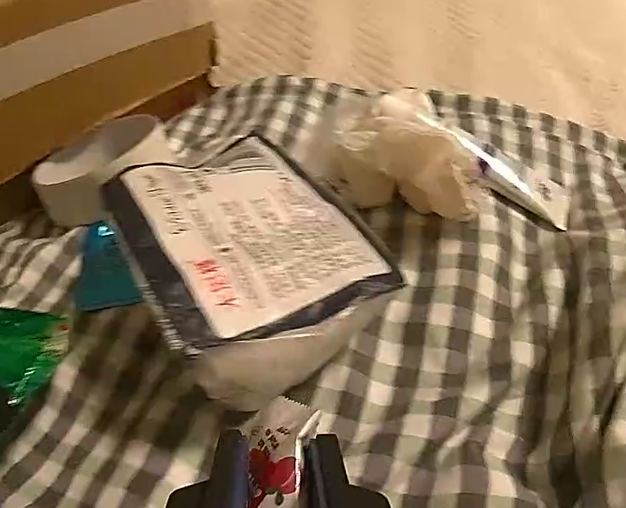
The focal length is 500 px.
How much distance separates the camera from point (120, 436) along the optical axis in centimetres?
16.8

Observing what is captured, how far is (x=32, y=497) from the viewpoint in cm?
14.6

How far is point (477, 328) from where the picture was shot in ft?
0.645

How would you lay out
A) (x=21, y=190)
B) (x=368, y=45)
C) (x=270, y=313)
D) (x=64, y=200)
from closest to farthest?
(x=270, y=313)
(x=64, y=200)
(x=21, y=190)
(x=368, y=45)

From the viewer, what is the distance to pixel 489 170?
0.250 meters

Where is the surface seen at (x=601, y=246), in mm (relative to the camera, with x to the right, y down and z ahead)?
(124, -7, 193)

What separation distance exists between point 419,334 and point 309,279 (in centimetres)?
6.1

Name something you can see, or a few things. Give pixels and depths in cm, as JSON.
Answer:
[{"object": "tube", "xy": [513, 177], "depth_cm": 25.2}, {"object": "white-and-navy pack", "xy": [253, 243], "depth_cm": 17.2}]

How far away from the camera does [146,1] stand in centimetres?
28.0

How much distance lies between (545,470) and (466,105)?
0.768ft

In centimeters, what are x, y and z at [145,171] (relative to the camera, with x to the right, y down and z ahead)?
(-6.9, -3.5, 20.0)

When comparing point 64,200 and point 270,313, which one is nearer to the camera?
point 270,313

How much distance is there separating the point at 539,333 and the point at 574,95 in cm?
26.3

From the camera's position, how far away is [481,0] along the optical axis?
43.5 centimetres

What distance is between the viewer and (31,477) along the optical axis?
15.3cm

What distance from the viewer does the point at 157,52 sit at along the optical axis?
0.308 metres

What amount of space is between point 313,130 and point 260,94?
0.198 ft

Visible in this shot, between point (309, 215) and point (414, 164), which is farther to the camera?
point (414, 164)
